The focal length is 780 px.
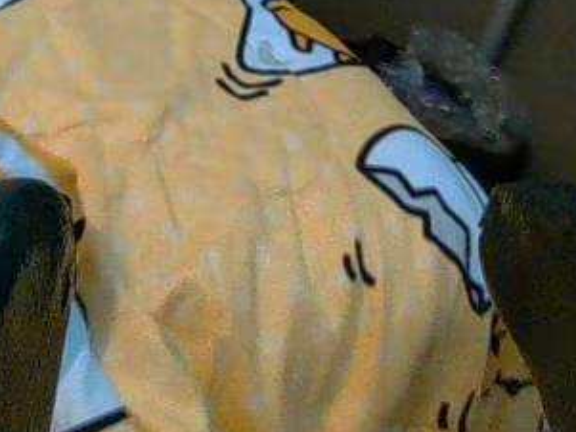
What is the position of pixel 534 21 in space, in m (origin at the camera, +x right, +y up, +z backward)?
(0.353, 0.280, -1.129)

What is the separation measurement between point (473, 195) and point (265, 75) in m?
0.146

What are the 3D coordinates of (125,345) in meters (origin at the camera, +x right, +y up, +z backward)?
(-0.065, -0.051, -0.311)

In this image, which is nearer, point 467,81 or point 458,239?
point 458,239

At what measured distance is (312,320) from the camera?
1.226 ft

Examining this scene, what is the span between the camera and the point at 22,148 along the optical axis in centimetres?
27.0

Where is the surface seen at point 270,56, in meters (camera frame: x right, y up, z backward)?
(-0.012, 0.105, -0.507)

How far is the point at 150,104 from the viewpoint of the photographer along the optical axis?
0.423m

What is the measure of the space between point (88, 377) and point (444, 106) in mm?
903

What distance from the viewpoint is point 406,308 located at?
402mm

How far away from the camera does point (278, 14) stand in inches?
21.99

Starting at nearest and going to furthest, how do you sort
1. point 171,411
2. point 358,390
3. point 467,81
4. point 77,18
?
point 171,411, point 358,390, point 77,18, point 467,81

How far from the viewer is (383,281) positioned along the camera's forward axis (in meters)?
0.401

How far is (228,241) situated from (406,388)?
11.6 centimetres

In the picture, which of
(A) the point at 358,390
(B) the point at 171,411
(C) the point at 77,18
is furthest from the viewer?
(C) the point at 77,18

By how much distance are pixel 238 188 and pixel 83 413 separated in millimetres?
148

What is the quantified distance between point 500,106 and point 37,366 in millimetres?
1115

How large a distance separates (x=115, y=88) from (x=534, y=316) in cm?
35.8

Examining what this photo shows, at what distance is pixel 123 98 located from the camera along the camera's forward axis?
1.376 ft

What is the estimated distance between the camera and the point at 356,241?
405 millimetres

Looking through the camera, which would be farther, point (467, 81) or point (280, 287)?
point (467, 81)

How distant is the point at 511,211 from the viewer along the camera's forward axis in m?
0.103

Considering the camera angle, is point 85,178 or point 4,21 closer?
point 85,178
